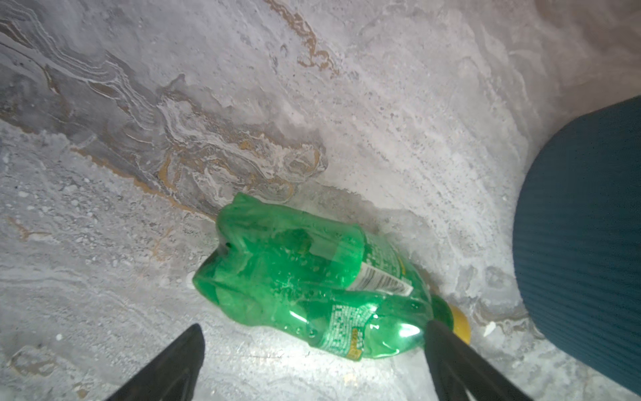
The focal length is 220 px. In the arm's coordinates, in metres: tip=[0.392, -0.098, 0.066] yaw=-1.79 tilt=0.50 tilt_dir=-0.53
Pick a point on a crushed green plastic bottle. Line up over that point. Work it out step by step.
Crushed green plastic bottle: at (304, 277)
Spot straight below the gripper: (306, 319)
Gap right in the image: about -0.002 m
Gap up in the image: about 0.022 m
Image right, in the arm's axes = (cos(yaw), sin(yaw)) = (cos(-1.79), sin(-1.79)) = (-0.217, -0.976)
Image up, in the arm's axes = (-sin(yaw), cos(yaw)) = (0.976, -0.217)
Move = gap right * image right + gap up * image up = -0.002 * (-0.217, -0.976) + 0.022 * (0.976, -0.217) = (0.022, -0.003) m
New position = tip + move = (0.392, -0.098) + (0.022, -0.003) = (0.414, -0.101) m
Length of the move = sqrt(0.022^2 + (-0.003)^2) = 0.022 m
Lined up to begin with (within 0.02 m)? 0.022 >= 0.02, so no
